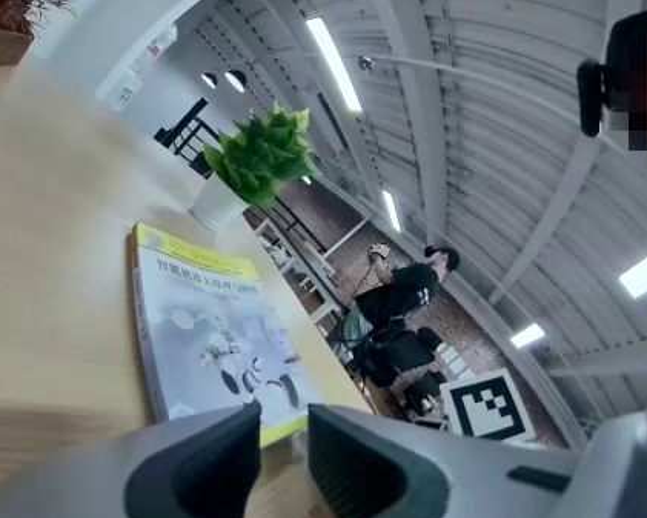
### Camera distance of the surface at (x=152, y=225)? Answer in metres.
0.28

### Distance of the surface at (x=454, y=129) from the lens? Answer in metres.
2.44

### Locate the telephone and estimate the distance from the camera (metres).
Telephone not visible.

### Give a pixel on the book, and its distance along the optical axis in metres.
(x=211, y=335), 0.19 m

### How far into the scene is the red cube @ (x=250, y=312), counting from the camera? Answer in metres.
Can't see any red cube.

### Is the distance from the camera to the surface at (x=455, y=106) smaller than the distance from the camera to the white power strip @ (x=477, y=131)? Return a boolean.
White power strip not found.

